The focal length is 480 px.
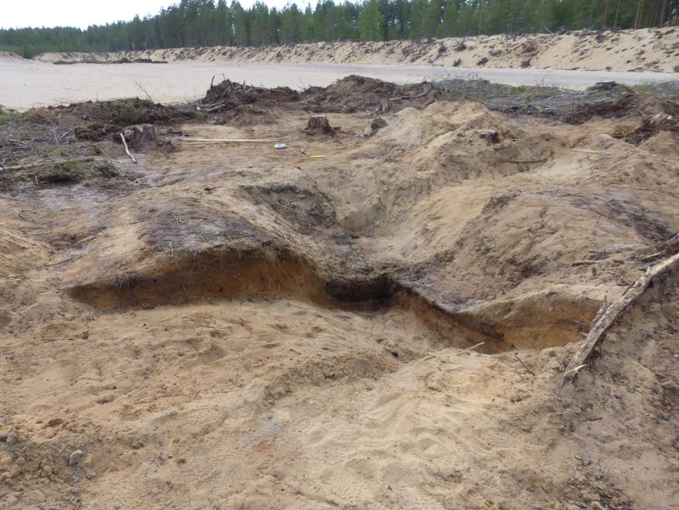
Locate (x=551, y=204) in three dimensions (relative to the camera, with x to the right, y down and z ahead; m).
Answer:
(2.29, -0.54, 5.12)

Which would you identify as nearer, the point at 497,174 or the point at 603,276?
the point at 603,276

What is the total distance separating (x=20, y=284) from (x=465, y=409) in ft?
12.3

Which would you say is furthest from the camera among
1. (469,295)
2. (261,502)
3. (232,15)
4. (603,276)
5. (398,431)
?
(232,15)

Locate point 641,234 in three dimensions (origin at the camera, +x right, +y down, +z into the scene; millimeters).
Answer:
(2901, -201, 4562)

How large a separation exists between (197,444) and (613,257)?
3601 mm

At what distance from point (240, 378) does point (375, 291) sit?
2486mm

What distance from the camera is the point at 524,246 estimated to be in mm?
4844

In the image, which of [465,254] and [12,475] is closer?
[12,475]

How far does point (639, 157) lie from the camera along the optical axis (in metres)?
6.18

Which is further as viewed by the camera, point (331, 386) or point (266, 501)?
point (331, 386)

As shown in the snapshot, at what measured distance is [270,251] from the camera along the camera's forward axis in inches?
190

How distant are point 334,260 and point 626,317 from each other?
122 inches

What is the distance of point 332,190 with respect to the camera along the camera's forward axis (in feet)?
22.6

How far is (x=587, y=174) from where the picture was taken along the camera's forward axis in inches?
243

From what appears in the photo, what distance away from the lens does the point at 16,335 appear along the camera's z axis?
359 cm

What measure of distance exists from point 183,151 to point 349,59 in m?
33.5

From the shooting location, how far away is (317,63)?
3978 centimetres

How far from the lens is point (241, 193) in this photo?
5.78 metres

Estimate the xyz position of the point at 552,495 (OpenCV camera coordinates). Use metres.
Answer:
(1.09, 1.23, 2.43)

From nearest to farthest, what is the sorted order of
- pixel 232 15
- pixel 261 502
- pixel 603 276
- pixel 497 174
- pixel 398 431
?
pixel 261 502 → pixel 398 431 → pixel 603 276 → pixel 497 174 → pixel 232 15

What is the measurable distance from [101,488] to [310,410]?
121 centimetres

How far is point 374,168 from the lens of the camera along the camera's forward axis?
7258mm
